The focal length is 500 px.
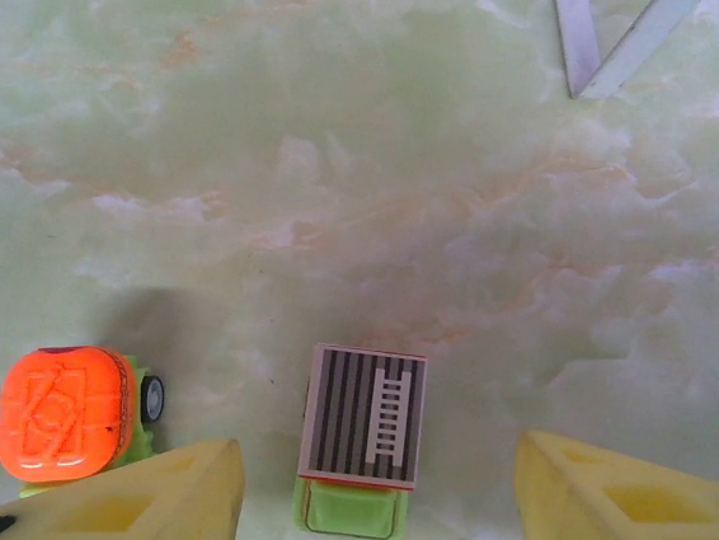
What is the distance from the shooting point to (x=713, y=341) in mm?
150

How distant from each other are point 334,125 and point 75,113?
8.5 centimetres

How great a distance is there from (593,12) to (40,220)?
7.87 inches

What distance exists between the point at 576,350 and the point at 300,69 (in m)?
0.127

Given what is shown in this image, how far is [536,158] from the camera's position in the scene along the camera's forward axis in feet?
0.530

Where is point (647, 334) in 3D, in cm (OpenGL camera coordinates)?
(8.9, -2.0, -15.0)

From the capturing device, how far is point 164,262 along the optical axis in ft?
0.500

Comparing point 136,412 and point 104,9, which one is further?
point 104,9

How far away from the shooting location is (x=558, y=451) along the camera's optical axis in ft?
0.273

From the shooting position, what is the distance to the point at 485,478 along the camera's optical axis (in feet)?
0.463

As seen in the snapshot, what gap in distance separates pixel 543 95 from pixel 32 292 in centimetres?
17.5

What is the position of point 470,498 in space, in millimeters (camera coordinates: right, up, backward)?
(32, -65, -140)

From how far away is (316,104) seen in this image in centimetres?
16.4

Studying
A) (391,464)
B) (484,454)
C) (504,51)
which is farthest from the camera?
(504,51)

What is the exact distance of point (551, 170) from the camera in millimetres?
161

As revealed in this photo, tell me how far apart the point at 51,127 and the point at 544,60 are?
0.167m

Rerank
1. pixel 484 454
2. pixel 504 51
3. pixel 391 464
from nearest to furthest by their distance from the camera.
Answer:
pixel 391 464 < pixel 484 454 < pixel 504 51

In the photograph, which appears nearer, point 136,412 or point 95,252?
point 136,412

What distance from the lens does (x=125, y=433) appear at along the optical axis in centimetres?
11.8

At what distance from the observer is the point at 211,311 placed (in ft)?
0.491

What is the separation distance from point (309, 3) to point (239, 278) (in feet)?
0.329

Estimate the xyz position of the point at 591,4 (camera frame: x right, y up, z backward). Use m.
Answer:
(0.084, 0.096, -0.174)

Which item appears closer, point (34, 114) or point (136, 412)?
point (136, 412)
